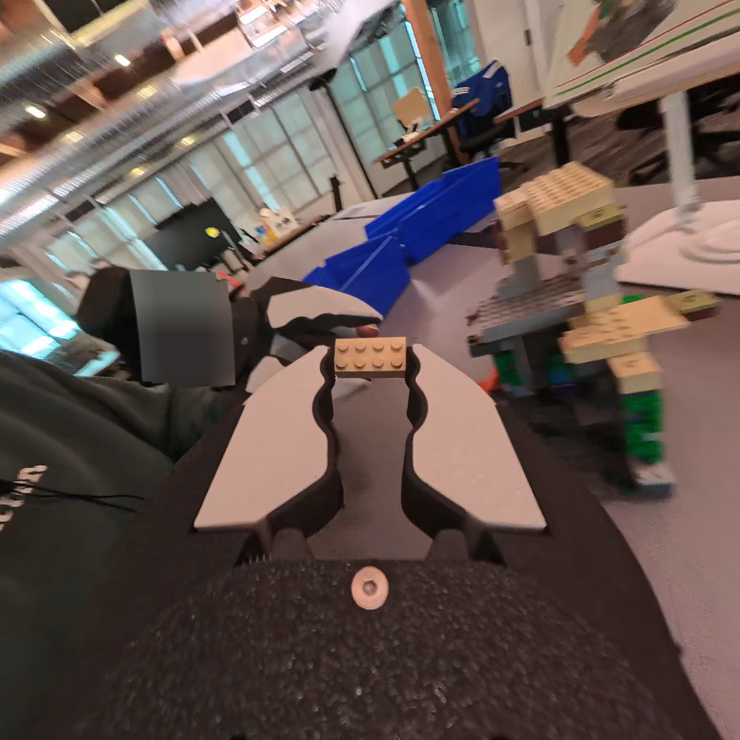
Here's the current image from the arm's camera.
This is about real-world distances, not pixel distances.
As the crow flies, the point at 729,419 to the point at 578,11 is 415 mm.
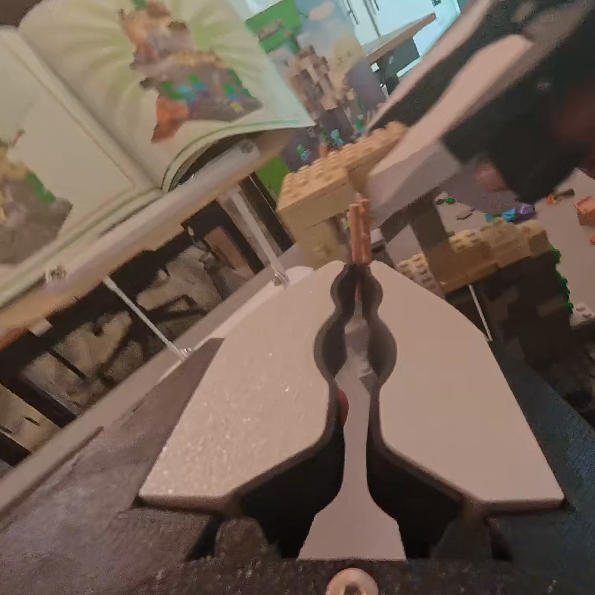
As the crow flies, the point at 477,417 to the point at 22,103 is 431 mm.
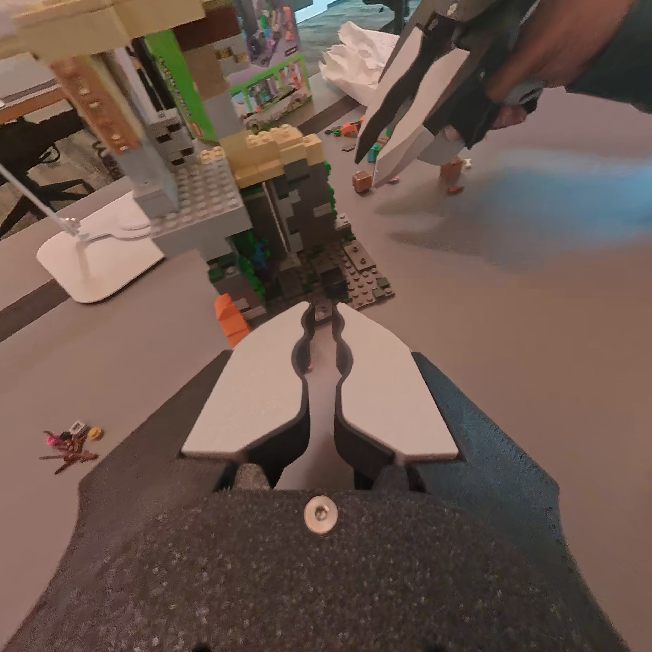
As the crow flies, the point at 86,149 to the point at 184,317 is 3451 mm.
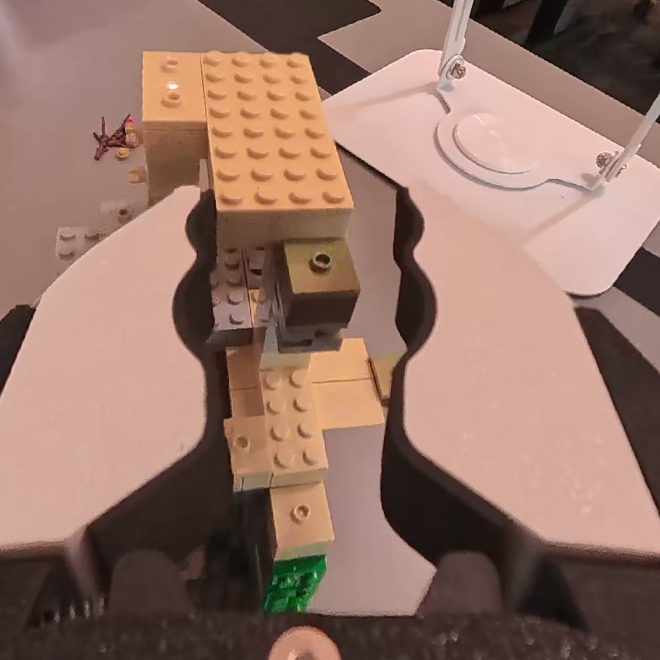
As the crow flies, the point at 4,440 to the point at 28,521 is 12 mm.
